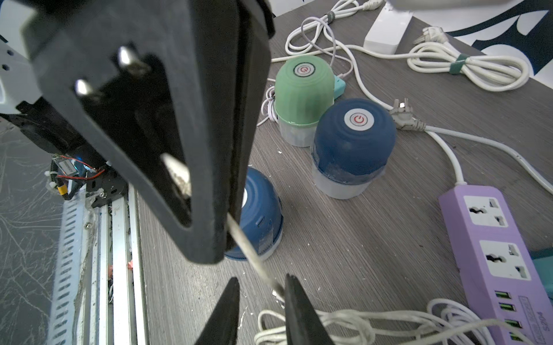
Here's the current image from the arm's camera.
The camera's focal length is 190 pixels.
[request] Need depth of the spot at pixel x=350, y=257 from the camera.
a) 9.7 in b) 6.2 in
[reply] a
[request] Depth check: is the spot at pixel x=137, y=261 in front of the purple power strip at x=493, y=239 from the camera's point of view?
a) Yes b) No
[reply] b
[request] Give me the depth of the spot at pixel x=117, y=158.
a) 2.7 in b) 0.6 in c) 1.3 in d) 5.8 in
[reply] a
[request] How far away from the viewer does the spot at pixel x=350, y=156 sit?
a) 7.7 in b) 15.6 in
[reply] a
